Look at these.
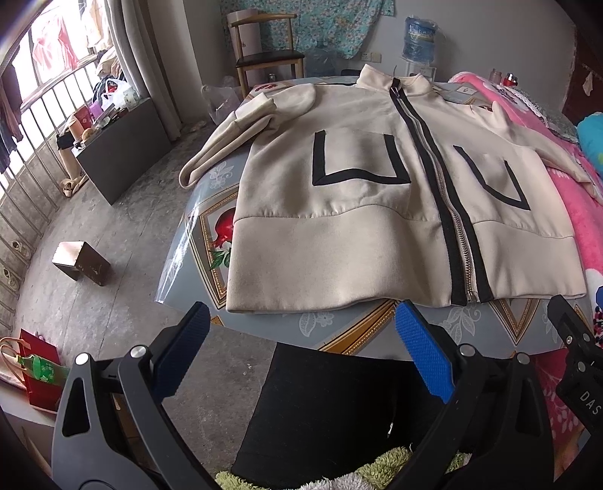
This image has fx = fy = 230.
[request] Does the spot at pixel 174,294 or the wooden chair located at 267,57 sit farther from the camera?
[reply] The wooden chair located at 267,57, I'd say.
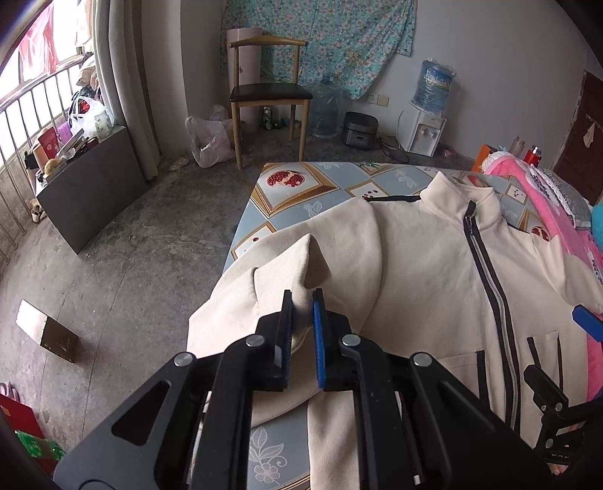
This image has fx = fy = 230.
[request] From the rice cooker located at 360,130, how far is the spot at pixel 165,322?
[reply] roughly 1.498 meters
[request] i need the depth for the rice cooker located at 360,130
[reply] Roughly 1.373 meters from the viewpoint.
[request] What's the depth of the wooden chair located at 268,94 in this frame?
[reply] Approximately 0.960 meters.
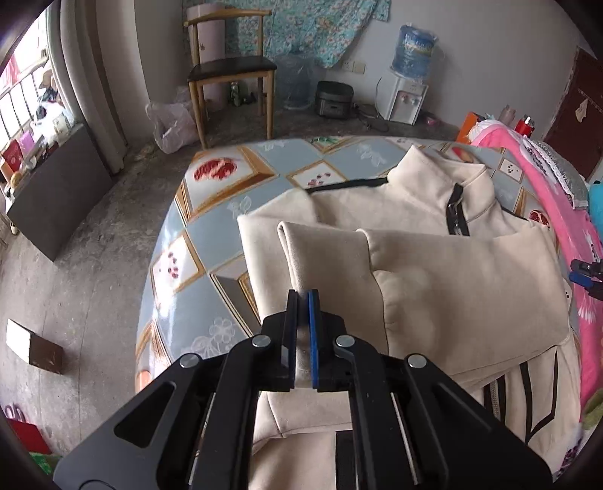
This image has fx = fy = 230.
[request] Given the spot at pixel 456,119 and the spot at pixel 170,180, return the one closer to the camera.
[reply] The spot at pixel 170,180 is nearer the lens.
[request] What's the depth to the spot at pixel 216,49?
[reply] Somewhere near 0.997 meters.
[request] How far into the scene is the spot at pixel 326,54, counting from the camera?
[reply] 1.205 meters or so.
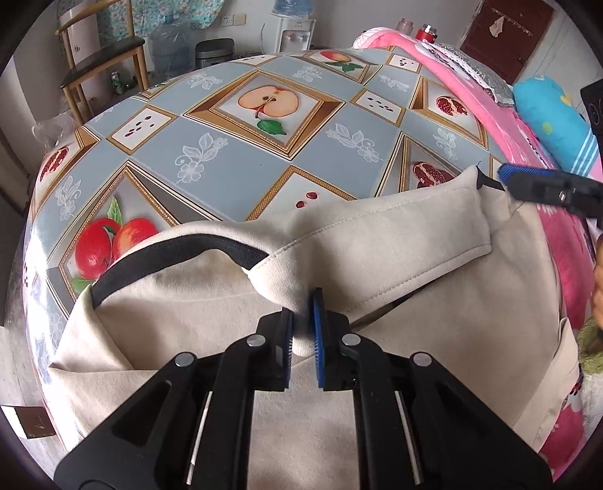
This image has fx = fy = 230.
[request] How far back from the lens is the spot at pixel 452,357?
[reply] I'd estimate 0.120 meters.
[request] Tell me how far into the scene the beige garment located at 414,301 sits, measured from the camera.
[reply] Maybe 0.134 meters.
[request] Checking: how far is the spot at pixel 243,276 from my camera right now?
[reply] Approximately 0.123 meters.
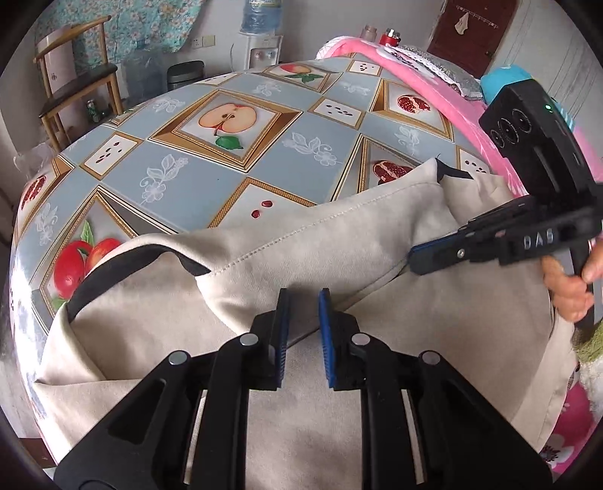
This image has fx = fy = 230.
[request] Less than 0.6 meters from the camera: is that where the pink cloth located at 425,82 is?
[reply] yes
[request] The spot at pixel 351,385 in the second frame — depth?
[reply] Close to 0.064 meters.
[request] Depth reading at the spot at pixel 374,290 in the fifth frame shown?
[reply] It's about 0.140 meters away.
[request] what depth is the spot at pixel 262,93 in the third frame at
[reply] I'd say 1.262 meters.
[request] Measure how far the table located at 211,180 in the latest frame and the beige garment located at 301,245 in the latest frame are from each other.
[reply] Just about 0.105 meters.
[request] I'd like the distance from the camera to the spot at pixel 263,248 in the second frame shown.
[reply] It's roughly 0.276 meters from the lens.
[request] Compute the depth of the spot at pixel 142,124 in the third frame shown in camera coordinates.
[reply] That's 1.020 meters.
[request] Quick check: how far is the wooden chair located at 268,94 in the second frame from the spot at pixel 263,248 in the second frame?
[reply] Just about 1.001 meters.
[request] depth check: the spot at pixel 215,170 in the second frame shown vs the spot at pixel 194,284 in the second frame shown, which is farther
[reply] The spot at pixel 215,170 in the second frame shown is the more distant one.
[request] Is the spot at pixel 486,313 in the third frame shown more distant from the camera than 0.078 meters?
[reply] yes
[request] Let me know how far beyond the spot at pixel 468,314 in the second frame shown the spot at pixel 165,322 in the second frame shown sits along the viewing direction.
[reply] Around 0.425 meters, I think.
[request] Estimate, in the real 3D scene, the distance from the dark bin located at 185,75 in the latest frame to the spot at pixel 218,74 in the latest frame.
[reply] That's roughly 0.486 meters.
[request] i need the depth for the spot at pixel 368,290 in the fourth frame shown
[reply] I'd say 0.127 meters.
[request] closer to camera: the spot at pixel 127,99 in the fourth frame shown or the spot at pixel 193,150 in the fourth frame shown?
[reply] The spot at pixel 193,150 in the fourth frame shown is nearer the lens.
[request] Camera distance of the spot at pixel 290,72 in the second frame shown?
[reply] The spot at pixel 290,72 in the second frame shown sits about 1.373 meters away.
